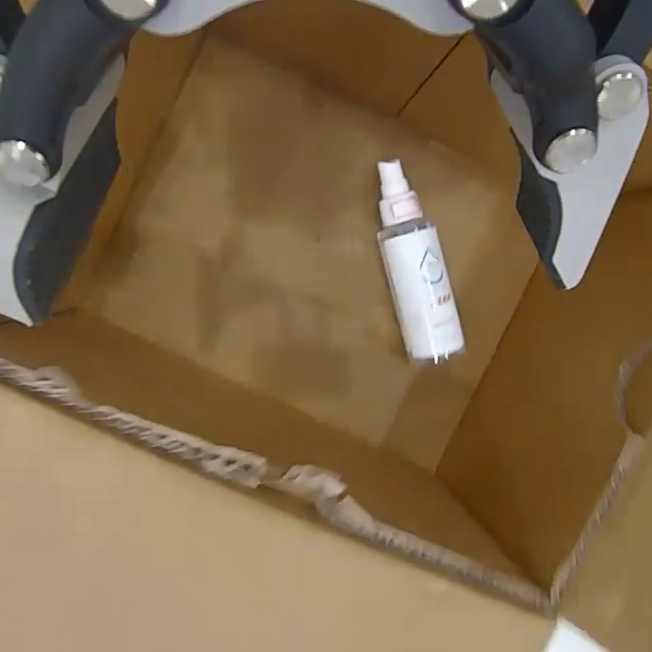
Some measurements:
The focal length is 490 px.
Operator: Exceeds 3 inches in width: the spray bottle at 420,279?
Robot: no
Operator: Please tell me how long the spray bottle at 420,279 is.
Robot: It's 5.4 inches long.
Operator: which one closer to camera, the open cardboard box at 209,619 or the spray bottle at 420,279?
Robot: The open cardboard box, it seems.
